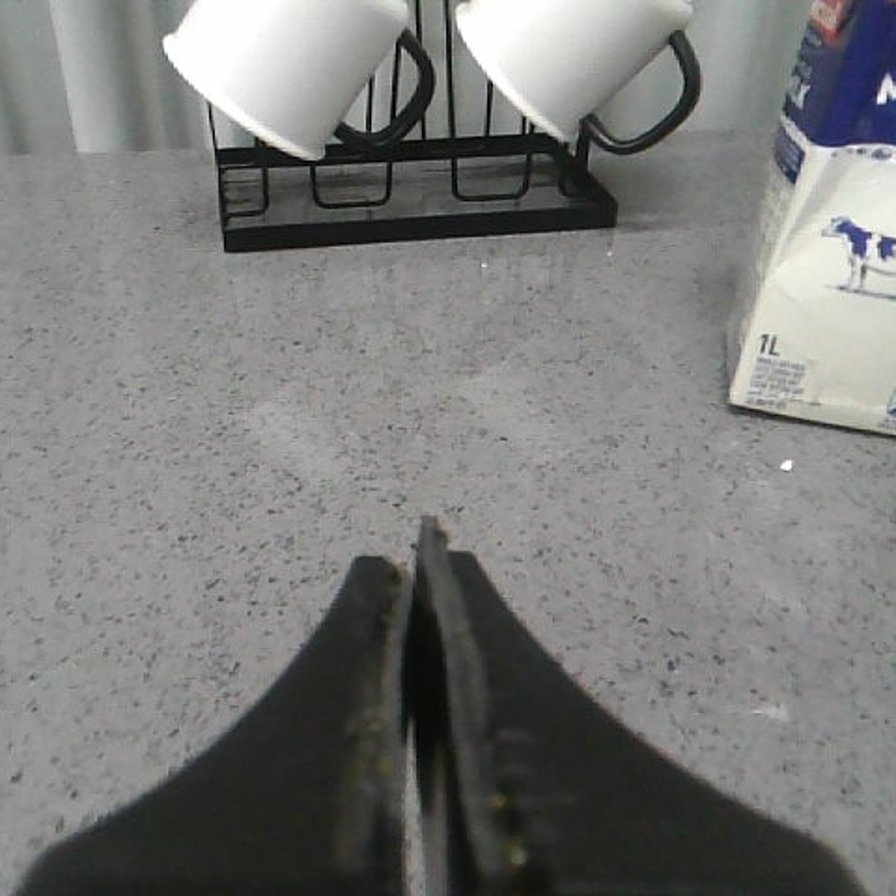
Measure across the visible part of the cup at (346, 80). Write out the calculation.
Actual size ≈ 12.8 cm
Edge pixels: (185, 80), (434, 80)
Size in the image = 434 - 185 = 249 px
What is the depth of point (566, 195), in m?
0.554
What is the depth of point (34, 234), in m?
0.516
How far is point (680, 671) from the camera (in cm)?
26.7
